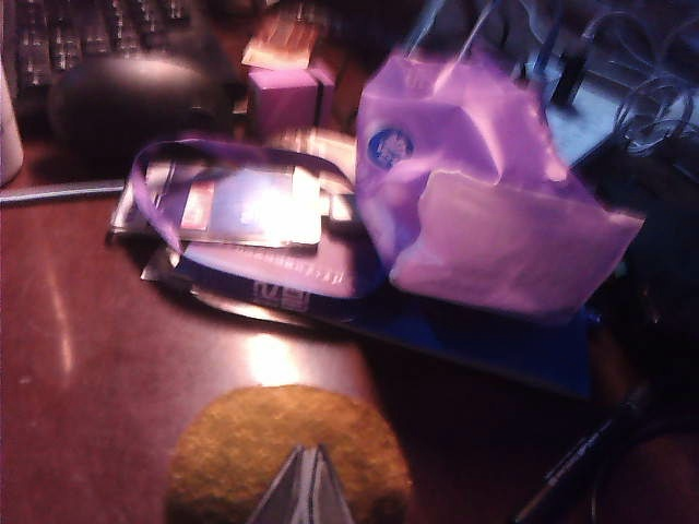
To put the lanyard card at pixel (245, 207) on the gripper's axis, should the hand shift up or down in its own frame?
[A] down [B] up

A

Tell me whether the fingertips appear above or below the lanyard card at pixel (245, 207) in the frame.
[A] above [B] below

B

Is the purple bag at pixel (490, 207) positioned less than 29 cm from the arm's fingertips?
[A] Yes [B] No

A

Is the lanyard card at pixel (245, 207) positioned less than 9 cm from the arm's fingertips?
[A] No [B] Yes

A

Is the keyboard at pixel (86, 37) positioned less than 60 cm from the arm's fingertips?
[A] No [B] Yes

B

